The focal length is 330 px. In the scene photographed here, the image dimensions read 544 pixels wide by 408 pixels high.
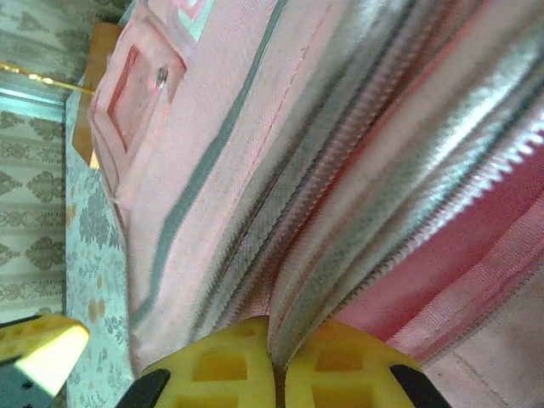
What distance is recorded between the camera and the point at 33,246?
0.661 meters

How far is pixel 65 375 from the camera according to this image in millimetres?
215

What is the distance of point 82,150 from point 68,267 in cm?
23.7

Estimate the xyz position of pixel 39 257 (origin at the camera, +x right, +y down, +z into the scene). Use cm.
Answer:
(-47.6, 11.0, 66.4)

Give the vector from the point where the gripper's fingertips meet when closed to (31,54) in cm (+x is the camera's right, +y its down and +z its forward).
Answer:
(-44.5, -30.8, 50.6)

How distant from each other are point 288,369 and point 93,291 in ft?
1.813

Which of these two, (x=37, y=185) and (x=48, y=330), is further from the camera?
(x=37, y=185)

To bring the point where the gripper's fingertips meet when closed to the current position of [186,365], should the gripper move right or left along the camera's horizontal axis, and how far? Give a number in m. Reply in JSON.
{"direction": "left", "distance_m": 0.018}

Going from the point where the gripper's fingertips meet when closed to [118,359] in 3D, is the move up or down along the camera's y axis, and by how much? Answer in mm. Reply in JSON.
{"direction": "down", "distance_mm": 172}

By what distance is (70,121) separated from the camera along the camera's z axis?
2.179 feet

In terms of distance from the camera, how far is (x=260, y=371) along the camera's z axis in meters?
0.062

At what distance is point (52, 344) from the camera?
0.696ft

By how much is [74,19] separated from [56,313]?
0.548 metres

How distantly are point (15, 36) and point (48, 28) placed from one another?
6.3cm

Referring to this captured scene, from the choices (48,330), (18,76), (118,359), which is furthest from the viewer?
(18,76)

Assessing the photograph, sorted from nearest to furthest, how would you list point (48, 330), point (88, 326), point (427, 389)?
1. point (427, 389)
2. point (48, 330)
3. point (88, 326)

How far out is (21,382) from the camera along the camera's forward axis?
0.653 ft

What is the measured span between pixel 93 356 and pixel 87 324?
0.054 m

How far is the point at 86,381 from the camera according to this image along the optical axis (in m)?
0.522

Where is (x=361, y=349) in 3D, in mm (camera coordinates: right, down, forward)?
(18, 30, 68)

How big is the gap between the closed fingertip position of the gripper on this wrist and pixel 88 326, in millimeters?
551

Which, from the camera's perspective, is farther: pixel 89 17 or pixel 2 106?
pixel 2 106

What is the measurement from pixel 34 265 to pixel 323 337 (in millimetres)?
764

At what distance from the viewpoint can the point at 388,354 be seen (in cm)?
6.7

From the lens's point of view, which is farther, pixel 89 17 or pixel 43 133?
pixel 43 133

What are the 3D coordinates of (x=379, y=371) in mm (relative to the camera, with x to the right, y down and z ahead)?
(19, 31, 61)

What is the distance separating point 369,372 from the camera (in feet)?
0.199
